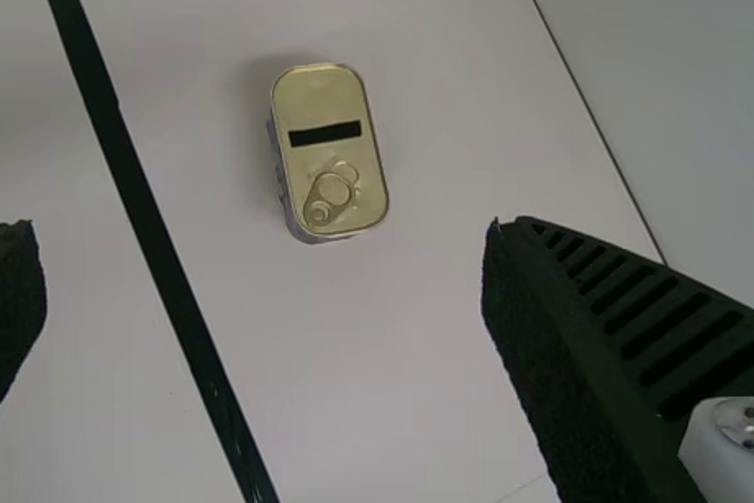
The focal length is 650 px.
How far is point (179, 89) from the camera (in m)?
0.41
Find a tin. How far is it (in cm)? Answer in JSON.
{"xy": [320, 112], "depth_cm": 37.3}
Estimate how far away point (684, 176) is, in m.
0.41
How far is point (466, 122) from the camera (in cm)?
43.9
